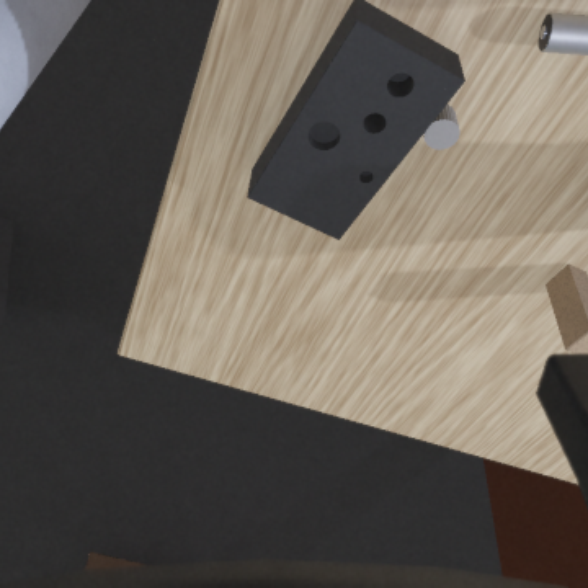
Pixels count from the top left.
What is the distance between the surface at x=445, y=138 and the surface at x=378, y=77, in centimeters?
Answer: 5.9 centimeters
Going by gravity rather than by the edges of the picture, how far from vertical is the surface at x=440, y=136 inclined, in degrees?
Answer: 90 degrees
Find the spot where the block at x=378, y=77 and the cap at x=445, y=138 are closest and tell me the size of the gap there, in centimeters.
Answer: 0.4 centimeters
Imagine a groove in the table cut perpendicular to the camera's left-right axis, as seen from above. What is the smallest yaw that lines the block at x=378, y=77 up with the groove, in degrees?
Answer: 25 degrees
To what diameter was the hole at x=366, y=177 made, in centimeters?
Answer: 0.8 centimeters
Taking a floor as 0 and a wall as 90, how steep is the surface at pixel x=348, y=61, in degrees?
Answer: 0 degrees
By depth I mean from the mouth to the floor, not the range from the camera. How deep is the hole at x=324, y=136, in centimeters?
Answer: 0.8 centimeters
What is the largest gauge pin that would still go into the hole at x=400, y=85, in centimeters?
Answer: 1.3 centimeters
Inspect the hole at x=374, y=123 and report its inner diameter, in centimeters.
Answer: 1.2 centimeters
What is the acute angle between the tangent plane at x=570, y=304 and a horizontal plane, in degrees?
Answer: 90 degrees
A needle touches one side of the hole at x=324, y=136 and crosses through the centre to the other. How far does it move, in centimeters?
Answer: 1.7 centimeters
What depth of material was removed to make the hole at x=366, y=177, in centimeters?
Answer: 0.7 centimeters
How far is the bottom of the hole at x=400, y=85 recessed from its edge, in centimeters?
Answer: 1.7 centimeters
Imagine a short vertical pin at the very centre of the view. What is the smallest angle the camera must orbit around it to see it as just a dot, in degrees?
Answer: 44 degrees
